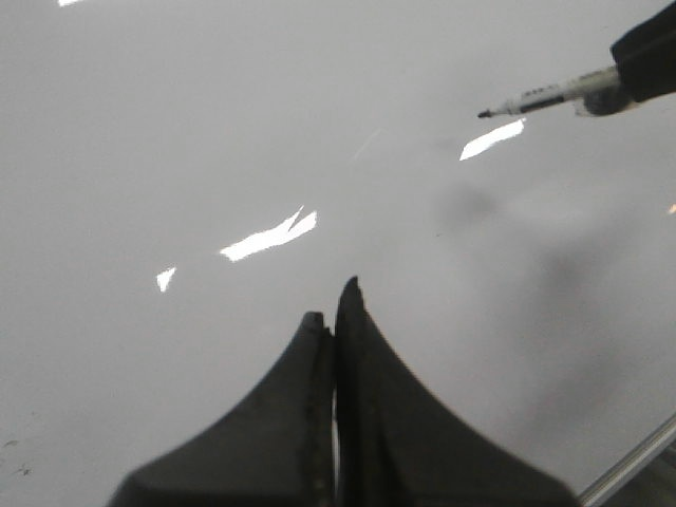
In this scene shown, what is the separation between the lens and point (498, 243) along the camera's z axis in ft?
1.415

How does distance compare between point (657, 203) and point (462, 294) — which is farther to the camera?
point (657, 203)

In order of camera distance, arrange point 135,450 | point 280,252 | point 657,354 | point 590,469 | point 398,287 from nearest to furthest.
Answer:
point 135,450, point 280,252, point 398,287, point 590,469, point 657,354

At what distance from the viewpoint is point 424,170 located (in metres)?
0.419

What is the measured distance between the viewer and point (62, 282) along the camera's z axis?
319 mm

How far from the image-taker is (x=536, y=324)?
432 millimetres

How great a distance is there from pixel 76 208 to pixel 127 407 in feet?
0.418

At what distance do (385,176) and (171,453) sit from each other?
0.355 meters

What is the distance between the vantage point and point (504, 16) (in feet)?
1.518

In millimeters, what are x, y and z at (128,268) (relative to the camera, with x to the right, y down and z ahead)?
(-135, 25, 333)

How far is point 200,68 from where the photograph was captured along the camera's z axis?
36.8 cm

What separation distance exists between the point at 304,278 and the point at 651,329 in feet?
1.074

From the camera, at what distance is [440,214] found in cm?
41.8

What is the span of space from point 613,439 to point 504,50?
348mm

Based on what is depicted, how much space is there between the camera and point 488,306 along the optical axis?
420mm

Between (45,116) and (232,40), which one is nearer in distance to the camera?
(45,116)

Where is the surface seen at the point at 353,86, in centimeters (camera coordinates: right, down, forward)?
(1.1, -11.3, 40.7)

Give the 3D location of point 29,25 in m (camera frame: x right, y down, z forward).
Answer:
(-0.197, -0.130, 0.332)

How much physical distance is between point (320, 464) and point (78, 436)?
303 millimetres

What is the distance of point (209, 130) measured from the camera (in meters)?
0.364

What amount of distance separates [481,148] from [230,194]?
21.5cm

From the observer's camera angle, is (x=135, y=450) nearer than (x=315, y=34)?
Yes

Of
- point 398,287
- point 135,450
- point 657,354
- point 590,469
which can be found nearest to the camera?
point 135,450
